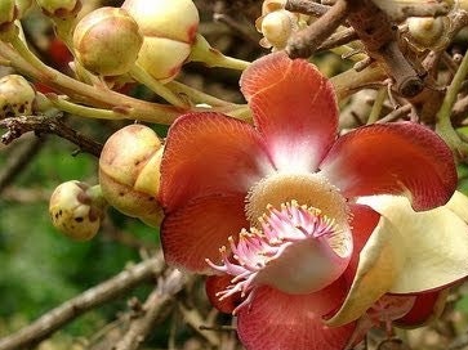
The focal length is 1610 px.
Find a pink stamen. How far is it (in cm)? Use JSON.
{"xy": [270, 245], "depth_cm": 40.6}
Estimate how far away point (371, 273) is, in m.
0.40
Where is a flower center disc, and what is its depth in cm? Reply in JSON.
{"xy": [297, 193], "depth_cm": 42.6}
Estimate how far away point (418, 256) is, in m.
0.41
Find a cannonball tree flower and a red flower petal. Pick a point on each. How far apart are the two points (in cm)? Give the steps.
Cannonball tree flower: at (301, 210), depth: about 41.5 cm
Red flower petal: at (393, 164), depth: about 41.6 cm
Offset in the image plane: about 2.7 cm
Depth offset = 41.6 - 41.5 = 0.1 cm
Straight-line distance = sqrt(offset in the image plane^2 + depth offset^2) = sqrt(2.7^2 + 0.1^2) = 2.7 cm
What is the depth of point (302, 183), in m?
0.42
